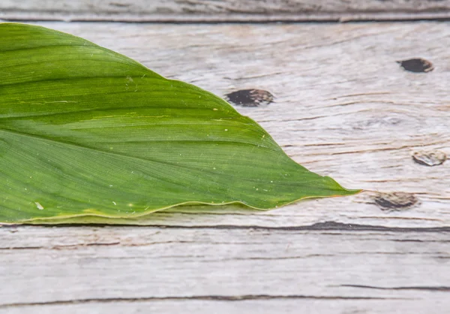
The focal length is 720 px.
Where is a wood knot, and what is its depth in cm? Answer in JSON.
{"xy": [250, 98], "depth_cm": 30.0}
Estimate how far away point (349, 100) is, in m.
0.299
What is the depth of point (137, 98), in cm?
24.9
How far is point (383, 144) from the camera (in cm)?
27.7
